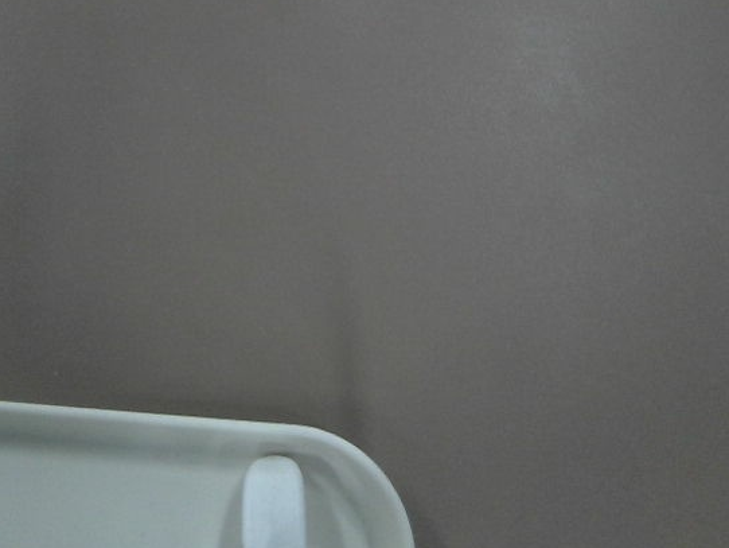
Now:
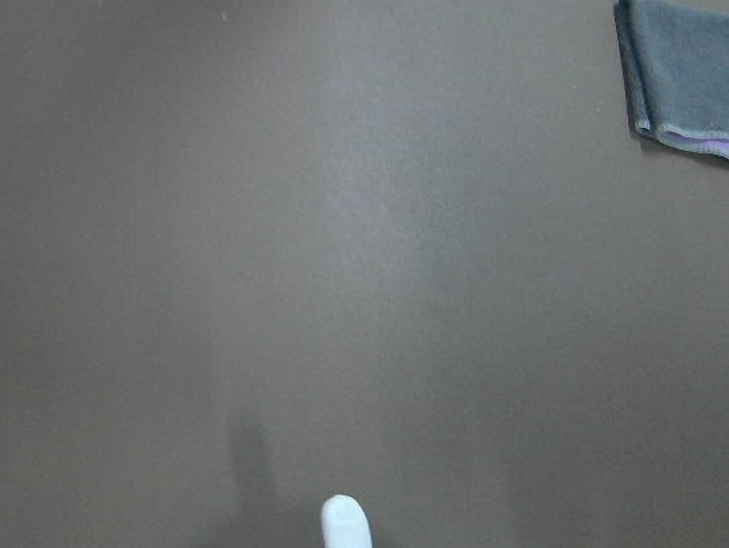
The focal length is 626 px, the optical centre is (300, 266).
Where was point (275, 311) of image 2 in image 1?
out of view
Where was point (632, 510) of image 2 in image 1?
out of view
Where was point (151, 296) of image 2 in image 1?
out of view
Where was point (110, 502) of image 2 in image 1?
out of view
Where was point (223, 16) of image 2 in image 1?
out of view
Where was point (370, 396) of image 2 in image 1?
out of view
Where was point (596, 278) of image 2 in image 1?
out of view
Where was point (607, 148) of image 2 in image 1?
out of view
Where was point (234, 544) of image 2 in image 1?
out of view
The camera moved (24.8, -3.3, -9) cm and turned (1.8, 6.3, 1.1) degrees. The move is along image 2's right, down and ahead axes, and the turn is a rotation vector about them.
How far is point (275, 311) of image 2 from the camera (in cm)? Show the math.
In image 1: out of view, so can't triangulate
Depth: about 35.1 cm
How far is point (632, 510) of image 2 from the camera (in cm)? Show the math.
In image 1: out of view, so can't triangulate
Depth: about 34.2 cm
